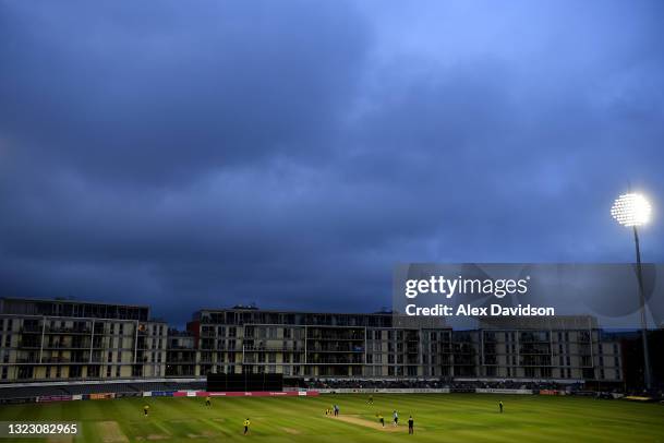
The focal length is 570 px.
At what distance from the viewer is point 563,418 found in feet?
260

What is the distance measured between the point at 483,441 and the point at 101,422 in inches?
1766

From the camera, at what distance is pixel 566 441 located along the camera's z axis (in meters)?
58.7

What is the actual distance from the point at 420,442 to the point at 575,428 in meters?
23.8

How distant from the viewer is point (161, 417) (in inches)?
2990

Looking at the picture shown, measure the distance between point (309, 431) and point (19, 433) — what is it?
2992 centimetres

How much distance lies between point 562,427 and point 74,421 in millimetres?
60034

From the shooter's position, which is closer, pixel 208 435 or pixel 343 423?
pixel 208 435

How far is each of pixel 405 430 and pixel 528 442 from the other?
1376 cm

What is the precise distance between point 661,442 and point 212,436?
45471 millimetres

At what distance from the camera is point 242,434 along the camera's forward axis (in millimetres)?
61507

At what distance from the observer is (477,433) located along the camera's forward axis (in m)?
64.0

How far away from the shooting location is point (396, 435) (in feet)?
201

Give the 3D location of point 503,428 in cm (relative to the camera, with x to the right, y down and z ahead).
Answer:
(2068, 2496, 6891)

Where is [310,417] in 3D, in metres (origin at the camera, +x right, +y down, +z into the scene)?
(-2.98, 26.78, 78.06)

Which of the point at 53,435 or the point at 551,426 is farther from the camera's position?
the point at 551,426

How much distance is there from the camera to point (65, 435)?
58118 mm

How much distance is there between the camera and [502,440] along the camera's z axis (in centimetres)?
5985

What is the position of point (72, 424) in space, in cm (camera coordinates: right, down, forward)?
(-3037, 2381, 6684)

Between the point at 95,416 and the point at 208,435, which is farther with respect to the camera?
the point at 95,416

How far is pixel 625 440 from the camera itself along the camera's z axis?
58999 millimetres
